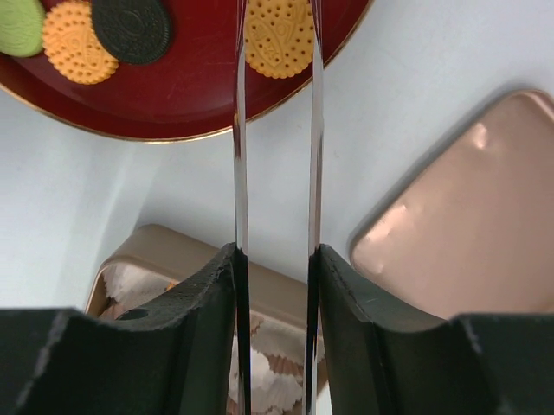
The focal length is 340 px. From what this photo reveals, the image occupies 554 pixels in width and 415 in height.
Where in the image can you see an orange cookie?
(280, 35)

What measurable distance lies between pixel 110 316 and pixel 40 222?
0.309 feet

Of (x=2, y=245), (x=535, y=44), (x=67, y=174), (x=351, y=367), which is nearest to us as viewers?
(x=351, y=367)

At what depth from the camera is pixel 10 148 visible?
0.818 feet

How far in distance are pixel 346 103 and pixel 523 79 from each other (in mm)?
123

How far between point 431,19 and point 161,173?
0.216m

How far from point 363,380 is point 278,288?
0.201 m

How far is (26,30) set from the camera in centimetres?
21.2

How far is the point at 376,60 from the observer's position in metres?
0.229

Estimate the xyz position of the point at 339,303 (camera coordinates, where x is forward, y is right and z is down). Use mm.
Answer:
(88, 15, 24)

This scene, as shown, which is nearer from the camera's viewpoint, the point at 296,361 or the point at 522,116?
the point at 522,116

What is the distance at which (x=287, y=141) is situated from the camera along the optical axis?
24.8 cm

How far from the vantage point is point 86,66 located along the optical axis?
0.216m

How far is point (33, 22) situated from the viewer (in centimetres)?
21.0

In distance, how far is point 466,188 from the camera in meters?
0.257

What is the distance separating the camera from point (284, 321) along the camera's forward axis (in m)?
0.232

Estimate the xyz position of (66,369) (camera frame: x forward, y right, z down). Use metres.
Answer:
(0.034, -0.022, 0.016)

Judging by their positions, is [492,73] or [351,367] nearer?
[351,367]
